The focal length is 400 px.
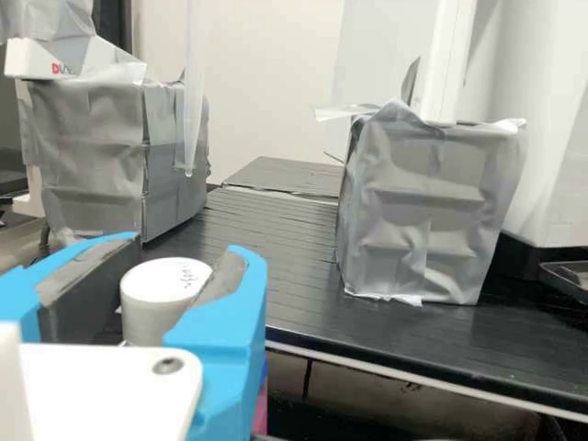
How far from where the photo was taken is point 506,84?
280 mm

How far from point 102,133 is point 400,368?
0.800 feet

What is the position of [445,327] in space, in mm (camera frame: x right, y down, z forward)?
(87, 63, 237)

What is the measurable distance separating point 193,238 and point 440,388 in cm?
21.5

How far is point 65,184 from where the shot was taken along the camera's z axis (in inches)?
11.71

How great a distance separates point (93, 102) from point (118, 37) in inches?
29.60

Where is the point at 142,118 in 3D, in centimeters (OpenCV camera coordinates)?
(-10.5, -6.9, 27.2)

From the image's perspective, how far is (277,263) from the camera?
30.1 centimetres

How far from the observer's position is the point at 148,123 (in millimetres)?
278

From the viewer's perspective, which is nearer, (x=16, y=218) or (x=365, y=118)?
(x=365, y=118)

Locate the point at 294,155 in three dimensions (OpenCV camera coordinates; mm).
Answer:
(-9, -168, 1038)

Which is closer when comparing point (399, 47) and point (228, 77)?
point (399, 47)

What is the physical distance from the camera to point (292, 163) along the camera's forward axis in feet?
2.417

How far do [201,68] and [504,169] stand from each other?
197 mm

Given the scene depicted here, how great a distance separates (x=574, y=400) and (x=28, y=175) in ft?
1.280

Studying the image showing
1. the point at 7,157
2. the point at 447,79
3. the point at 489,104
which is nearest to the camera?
the point at 447,79

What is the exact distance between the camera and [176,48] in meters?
1.007

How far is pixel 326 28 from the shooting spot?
93.9 cm

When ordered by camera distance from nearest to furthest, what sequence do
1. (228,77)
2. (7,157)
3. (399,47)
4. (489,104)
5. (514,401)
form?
(514,401) < (489,104) < (399,47) < (7,157) < (228,77)

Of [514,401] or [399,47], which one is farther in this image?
[399,47]

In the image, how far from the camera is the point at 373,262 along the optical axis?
25.8 cm

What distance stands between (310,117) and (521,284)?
77.6cm

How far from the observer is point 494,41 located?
29.1cm
